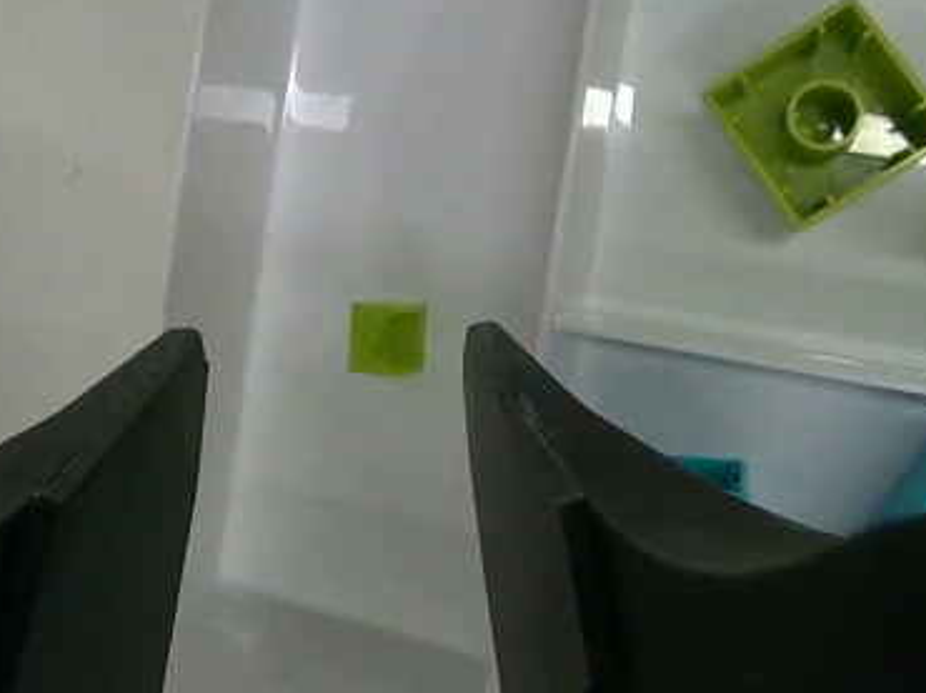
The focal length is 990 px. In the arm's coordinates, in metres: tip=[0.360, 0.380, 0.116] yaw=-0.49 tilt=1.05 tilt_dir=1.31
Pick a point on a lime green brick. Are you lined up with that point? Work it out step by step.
Lime green brick: at (389, 331)
Where the gripper would land if lowered straight down: (483, 346)
Gap right in the image ≈ -0.018 m
Gap up in the image ≈ 0.003 m
Image right, in the arm's axes = (cos(yaw), sin(yaw)) = (cos(-0.49), sin(-0.49)) = (0.882, -0.471)
Image up, in the arm's axes = (-sin(yaw), cos(yaw)) = (0.471, 0.882)
Move = gap right · image right + gap up · image up = -0.018 · (0.882, -0.471) + 0.003 · (0.471, 0.882) = (-0.014, 0.011) m
Goal = tip + move = (0.360, 0.380) + (-0.014, 0.011) = (0.346, 0.391) m
Distance to move = √((-0.014)² + 0.011²) = 0.018 m
Lined up (within 0.02 m)? 0.018 < 0.02, so yes
